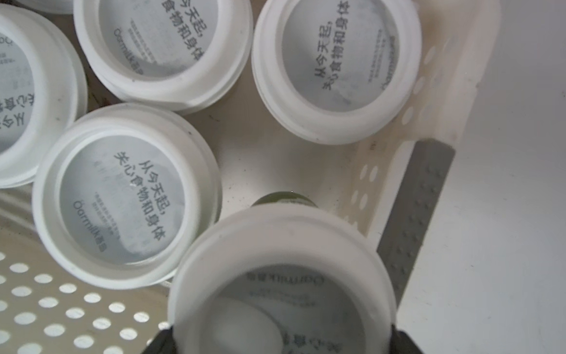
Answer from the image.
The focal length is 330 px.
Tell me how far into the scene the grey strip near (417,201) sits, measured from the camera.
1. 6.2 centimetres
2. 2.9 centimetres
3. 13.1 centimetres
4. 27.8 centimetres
3.
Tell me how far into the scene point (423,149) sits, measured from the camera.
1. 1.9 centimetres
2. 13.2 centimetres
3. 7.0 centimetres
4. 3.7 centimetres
2.
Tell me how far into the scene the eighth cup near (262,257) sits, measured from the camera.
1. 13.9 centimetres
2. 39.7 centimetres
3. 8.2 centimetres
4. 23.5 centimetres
3.
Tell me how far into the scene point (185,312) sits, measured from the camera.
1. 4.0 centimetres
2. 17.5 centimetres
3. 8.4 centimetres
3.
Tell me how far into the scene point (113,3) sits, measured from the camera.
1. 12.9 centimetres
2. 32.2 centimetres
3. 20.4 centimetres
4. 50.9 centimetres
1.
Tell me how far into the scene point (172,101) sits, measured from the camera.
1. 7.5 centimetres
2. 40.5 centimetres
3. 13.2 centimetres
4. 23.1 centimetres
3.
